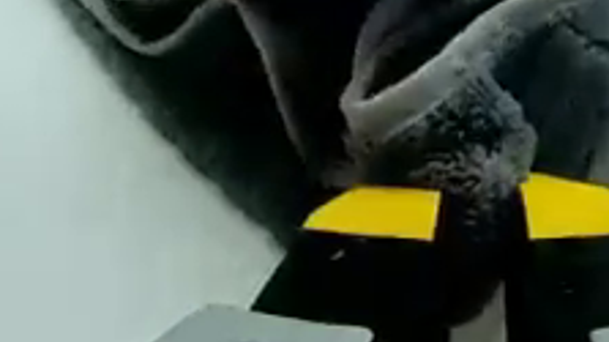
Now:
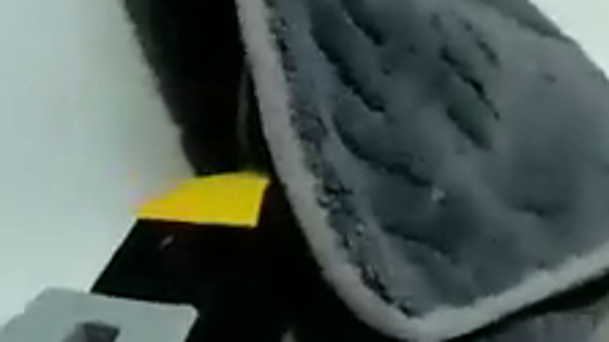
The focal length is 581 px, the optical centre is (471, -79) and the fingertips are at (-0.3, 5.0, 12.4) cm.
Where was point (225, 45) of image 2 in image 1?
[263, 103]
